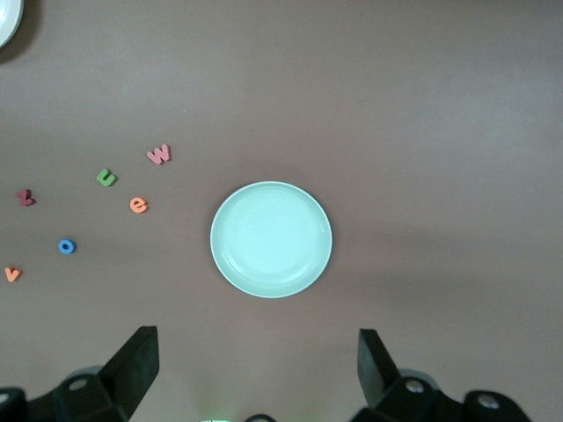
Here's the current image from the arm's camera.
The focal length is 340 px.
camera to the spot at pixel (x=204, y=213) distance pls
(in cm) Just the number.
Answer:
57.0
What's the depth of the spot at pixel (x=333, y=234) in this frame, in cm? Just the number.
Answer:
57.4
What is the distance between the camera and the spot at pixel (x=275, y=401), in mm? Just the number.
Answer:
645
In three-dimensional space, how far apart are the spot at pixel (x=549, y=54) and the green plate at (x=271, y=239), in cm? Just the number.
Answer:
51.5
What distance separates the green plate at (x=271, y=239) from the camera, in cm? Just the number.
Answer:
57.3
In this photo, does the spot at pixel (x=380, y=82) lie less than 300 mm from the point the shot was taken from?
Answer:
No.
